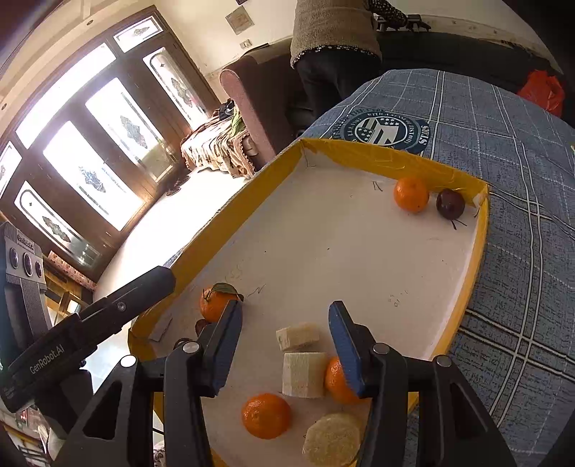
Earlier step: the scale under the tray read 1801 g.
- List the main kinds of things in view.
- Tray, round fruits, pale blocks, gripper, checked cloth, person, windows.
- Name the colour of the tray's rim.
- The tray's rim is yellow.
- What's the depth to point 289,276?
- Roughly 20.1 cm from the viewpoint.
- Depth of the tray at pixel 377,154 from the viewer?
- I'd say 20.4 cm.
- How far back from point 357,234 is point 185,203 along the optical axis?
- My estimate is 188.5 cm.
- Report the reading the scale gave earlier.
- The scale read 1801 g.
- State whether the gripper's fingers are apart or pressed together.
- The gripper's fingers are apart.
